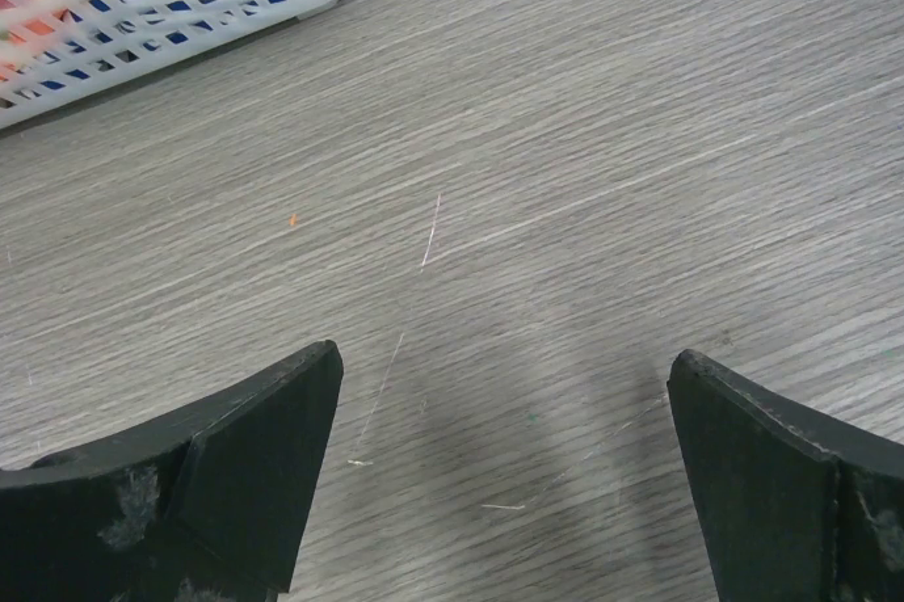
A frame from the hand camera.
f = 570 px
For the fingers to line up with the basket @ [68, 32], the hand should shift 15 centimeters to the left.
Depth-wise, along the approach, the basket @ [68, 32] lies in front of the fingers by 12 centimeters.
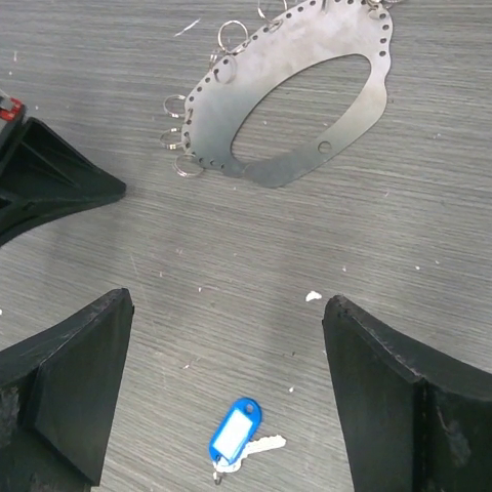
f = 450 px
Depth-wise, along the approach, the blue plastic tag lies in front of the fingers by 2 centimeters.
